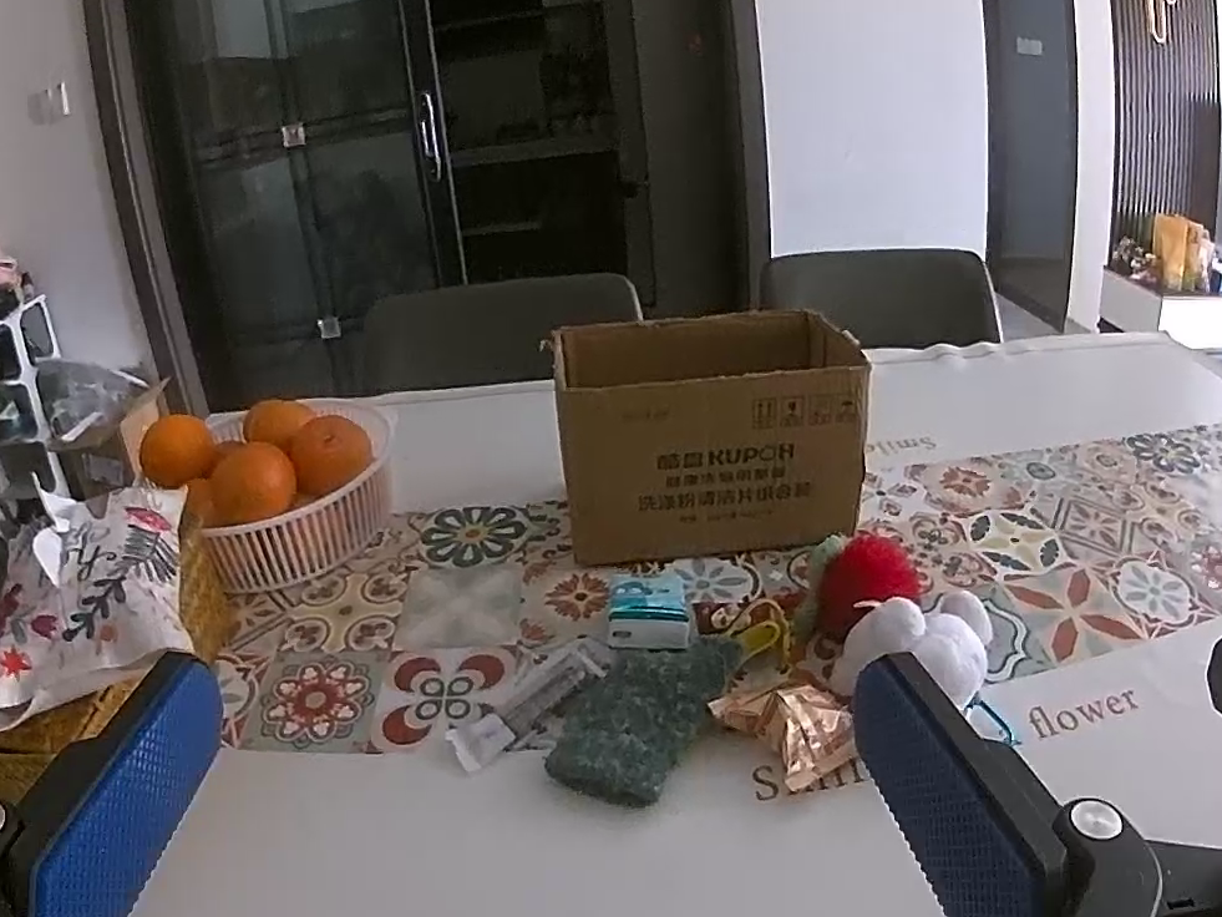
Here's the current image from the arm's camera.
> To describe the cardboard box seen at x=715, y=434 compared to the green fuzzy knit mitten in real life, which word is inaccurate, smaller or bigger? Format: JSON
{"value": "smaller"}
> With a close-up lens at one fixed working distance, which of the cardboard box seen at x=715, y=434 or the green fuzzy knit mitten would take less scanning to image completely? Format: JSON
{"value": "the green fuzzy knit mitten"}
